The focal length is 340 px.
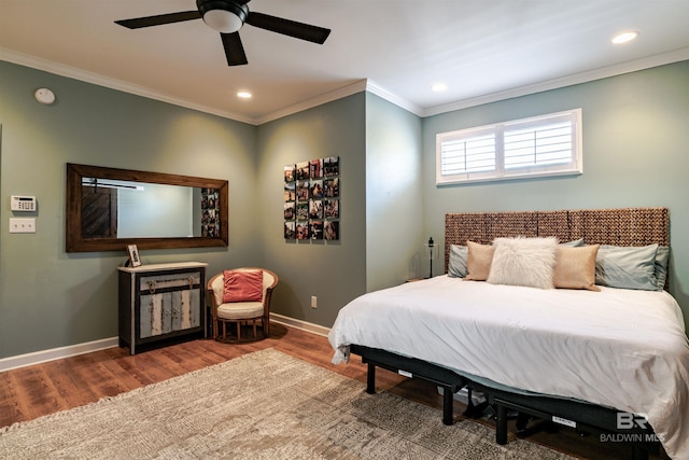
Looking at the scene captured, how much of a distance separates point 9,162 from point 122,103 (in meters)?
1.13

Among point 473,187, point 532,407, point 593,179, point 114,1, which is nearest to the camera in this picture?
point 532,407

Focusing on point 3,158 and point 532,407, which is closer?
point 532,407

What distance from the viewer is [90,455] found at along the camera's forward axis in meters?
1.85

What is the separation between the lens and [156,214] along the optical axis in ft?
12.8

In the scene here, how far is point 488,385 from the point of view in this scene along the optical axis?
1.94m

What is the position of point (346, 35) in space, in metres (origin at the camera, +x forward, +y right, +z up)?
(2.71, 0.01, 1.54)

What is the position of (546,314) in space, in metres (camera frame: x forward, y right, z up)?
(2.00, 1.18, -0.49)

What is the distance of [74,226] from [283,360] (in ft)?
7.83

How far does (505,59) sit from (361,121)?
4.73ft

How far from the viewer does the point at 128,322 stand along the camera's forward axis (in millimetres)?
3385

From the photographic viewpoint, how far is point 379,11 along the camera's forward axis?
7.90ft

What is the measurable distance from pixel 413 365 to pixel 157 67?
345 cm

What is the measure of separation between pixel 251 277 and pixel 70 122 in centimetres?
234

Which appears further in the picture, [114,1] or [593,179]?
[593,179]

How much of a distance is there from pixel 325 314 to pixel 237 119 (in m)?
2.86

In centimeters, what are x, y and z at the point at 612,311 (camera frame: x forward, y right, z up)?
(206, 161, -49)

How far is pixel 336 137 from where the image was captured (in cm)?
388

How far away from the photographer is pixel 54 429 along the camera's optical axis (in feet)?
6.80

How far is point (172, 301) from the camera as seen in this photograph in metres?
3.62

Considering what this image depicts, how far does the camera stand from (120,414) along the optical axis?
2.25 m

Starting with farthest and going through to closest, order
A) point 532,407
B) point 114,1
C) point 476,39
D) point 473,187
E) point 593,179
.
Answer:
point 473,187 → point 593,179 → point 476,39 → point 114,1 → point 532,407
